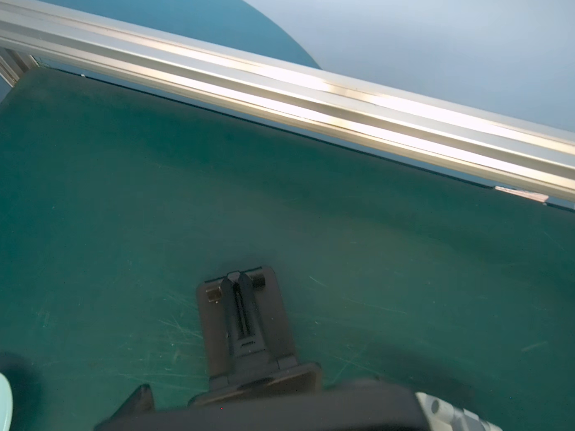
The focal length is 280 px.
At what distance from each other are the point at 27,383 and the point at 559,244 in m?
0.482

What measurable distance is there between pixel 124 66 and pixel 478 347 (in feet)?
1.213

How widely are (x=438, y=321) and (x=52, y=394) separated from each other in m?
0.322

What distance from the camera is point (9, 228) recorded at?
236 mm

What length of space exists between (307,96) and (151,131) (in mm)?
183

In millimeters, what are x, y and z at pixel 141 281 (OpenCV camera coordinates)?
(-131, 55, 232)

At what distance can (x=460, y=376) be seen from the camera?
0.234 metres

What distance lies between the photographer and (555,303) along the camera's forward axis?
269 millimetres

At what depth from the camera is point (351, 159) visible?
0.309 metres

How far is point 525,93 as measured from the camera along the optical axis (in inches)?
8.95

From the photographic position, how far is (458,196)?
30.4 centimetres

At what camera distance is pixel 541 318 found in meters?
0.262

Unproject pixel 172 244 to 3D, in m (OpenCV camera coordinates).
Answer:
(-0.109, 0.027, 0.249)

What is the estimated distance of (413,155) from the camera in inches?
8.90

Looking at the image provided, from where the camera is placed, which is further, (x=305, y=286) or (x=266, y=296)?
(x=305, y=286)

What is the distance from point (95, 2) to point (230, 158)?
0.576ft

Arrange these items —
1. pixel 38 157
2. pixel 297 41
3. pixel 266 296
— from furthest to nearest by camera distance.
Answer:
pixel 38 157 → pixel 297 41 → pixel 266 296

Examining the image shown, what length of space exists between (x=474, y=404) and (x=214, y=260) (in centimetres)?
23.6

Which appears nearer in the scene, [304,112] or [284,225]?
[304,112]

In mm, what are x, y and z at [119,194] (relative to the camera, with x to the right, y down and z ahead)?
(-169, -19, 263)

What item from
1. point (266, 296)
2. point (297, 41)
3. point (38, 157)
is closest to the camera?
point (266, 296)

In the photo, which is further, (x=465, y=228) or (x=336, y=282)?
(x=465, y=228)

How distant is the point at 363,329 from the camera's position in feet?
0.787
